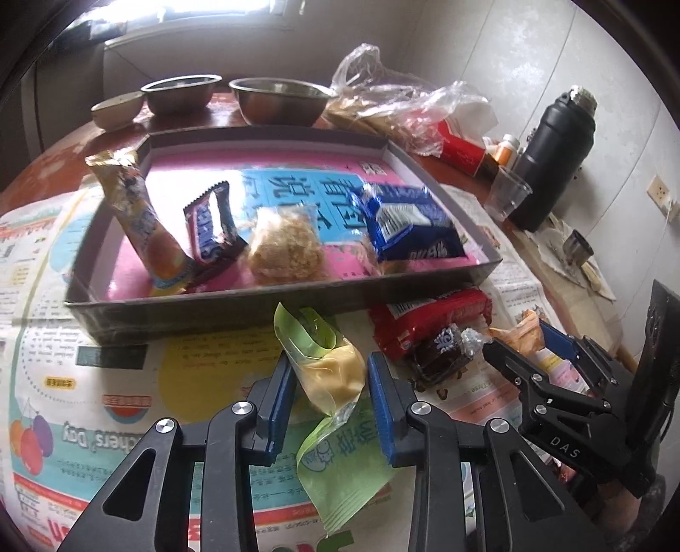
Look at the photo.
In camera coordinates, the green-and-yellow packet at 334,374 has a depth of 10.0 centimeters.
The depth of the tray at 272,308 is 12.8 centimeters.
The distance from the camera to pixel 194,403 is 10.8 centimeters.
Looking at pixel 546,201 and pixel 358,505, what sits nearer the lens is pixel 358,505.
Looking at pixel 253,447 and pixel 333,153, the camera sits closer to pixel 253,447.
Between pixel 531,369 and pixel 225,418, the one closer to the camera is pixel 225,418.
The 3D distance between pixel 546,201 and the tray at 272,308 comes to 45.2 centimeters.
